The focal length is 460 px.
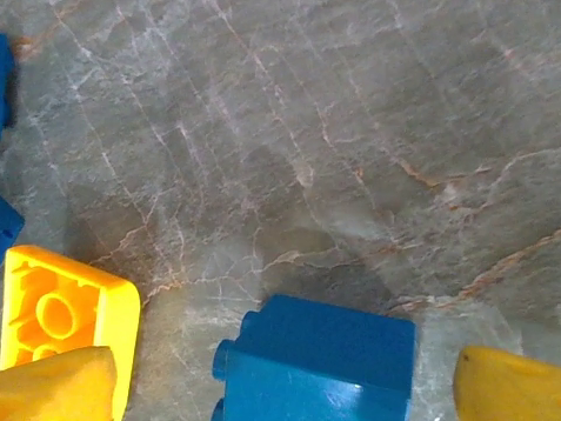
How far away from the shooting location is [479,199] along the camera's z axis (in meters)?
0.105

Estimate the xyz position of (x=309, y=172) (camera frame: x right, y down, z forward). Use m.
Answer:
(0.007, -0.010, 0.116)

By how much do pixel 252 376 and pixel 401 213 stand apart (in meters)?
0.051

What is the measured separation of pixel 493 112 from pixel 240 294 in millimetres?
80

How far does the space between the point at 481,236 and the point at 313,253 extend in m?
0.041

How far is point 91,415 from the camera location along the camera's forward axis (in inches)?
3.27

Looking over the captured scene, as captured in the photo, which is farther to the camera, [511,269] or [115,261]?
[115,261]

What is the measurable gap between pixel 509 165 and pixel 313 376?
0.208ft

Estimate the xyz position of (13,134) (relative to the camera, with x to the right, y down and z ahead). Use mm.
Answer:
(-83, -24, 142)

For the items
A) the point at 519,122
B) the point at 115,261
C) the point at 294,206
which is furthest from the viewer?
the point at 115,261

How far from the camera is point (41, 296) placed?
128 mm

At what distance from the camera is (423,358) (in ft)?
0.386

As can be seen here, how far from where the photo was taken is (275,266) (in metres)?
0.125

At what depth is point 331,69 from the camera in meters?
0.109

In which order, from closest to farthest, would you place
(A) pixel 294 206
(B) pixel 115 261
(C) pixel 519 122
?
(C) pixel 519 122 → (A) pixel 294 206 → (B) pixel 115 261

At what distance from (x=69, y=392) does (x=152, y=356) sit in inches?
2.79

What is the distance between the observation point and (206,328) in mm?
136

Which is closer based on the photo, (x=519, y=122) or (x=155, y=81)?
(x=519, y=122)

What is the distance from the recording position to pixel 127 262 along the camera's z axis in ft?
0.458

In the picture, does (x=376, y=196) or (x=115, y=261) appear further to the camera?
(x=115, y=261)

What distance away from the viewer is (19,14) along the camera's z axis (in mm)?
132

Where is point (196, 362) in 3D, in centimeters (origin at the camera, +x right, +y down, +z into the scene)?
(-2.5, 4.6, 14.0)

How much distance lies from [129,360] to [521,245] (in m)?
0.112
